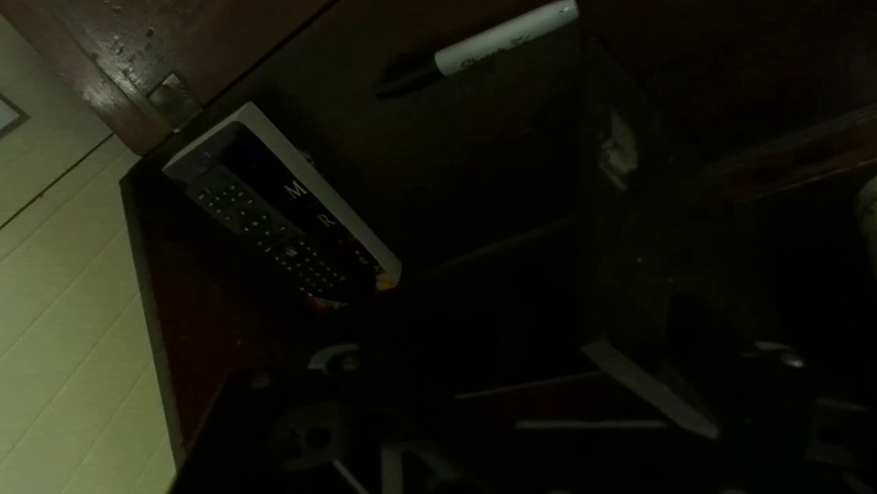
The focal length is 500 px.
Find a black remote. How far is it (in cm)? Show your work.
Pixel: (266, 226)
Edges: (204, 134), (362, 297)
Size in pixels = √((362 − 204)² + (297 − 134)²) = 227 px
Real size ≈ 17.8 cm
Distance from the camera = focal length × real size ÷ size in pixels = 500 × 17.8 ÷ 227 = 39.2 cm
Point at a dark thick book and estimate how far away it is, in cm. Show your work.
Pixel: (322, 184)
Edges: (204, 134), (362, 297)
Size in pixels = √((362 − 204)² + (297 − 134)²) = 227 px
Real size ≈ 17.8 cm
Distance from the camera = focal length × real size ÷ size in pixels = 500 × 17.8 ÷ 227 = 39.2 cm
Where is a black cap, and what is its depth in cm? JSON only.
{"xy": [411, 79], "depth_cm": 32.6}
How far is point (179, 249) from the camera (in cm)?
44.4
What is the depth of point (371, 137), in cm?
38.7
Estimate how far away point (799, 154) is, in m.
0.329
